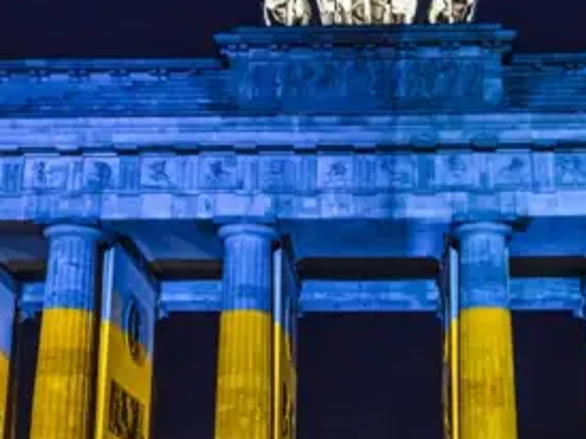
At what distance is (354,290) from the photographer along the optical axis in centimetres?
4049

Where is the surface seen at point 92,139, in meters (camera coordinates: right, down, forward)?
(-6.01, -2.38, 32.48)

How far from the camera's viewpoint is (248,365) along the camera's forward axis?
30.6 m

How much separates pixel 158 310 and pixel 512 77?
16208 millimetres

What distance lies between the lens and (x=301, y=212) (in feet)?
104

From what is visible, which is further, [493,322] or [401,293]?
[401,293]

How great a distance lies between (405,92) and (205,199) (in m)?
6.88

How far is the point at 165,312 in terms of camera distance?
134ft

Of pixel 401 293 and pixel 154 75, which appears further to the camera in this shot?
pixel 401 293

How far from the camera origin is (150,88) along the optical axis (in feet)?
109

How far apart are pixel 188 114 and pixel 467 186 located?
8.62m

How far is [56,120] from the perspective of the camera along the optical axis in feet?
106

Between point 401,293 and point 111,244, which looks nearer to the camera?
point 111,244

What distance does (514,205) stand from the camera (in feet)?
102

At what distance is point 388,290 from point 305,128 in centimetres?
1076

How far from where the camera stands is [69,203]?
32300mm

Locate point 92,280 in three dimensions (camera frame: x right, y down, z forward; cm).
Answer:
(-600, 184, 3211)

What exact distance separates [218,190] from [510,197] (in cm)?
875

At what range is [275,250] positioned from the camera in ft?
107

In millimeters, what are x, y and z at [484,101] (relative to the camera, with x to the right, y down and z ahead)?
(5791, -3564, 31883)

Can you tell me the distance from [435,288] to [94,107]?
14.9 metres
